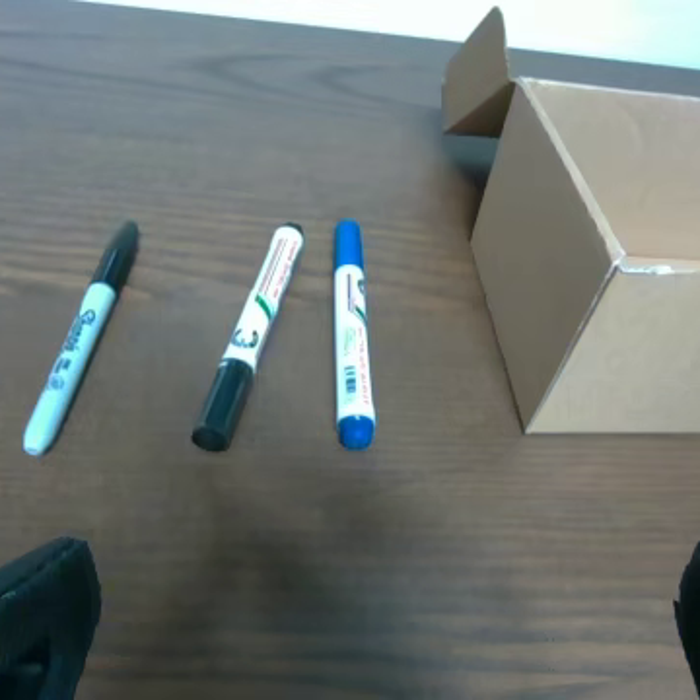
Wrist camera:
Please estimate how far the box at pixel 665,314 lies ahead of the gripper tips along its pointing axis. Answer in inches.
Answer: 5.3 in
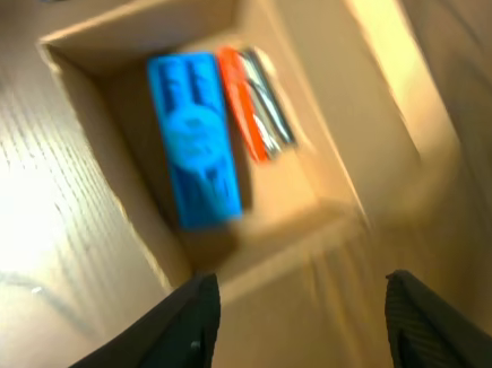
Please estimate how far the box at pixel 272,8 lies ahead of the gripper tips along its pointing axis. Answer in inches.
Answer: 7.7 in
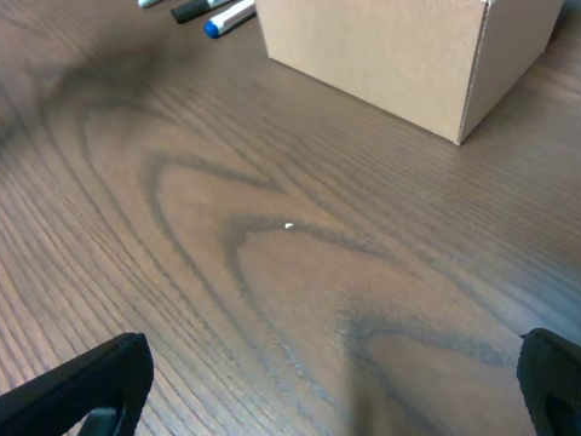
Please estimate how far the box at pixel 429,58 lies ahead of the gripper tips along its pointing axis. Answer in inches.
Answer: 7.1 in
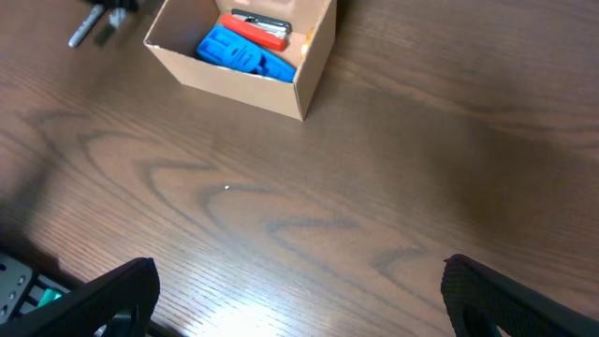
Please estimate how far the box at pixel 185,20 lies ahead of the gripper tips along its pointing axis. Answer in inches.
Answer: 14.8 in
